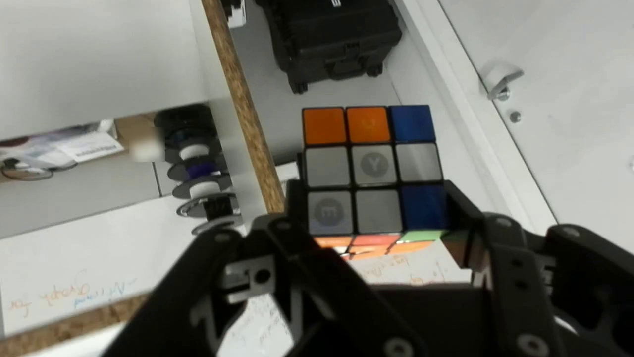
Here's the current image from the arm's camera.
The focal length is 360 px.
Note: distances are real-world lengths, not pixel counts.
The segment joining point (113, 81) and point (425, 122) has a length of 416 millimeters.
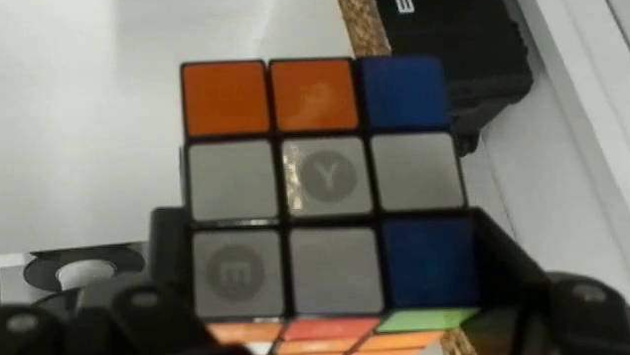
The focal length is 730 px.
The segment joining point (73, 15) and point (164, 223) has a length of 155 millimeters.
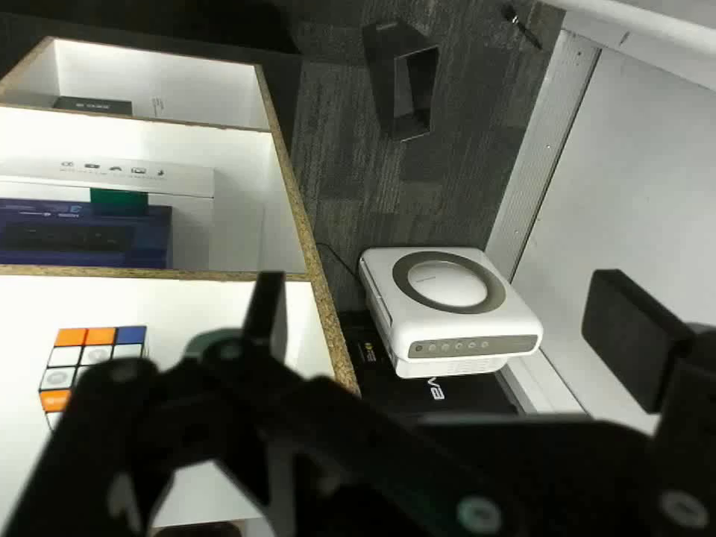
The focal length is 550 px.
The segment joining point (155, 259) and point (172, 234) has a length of 103 millimeters.
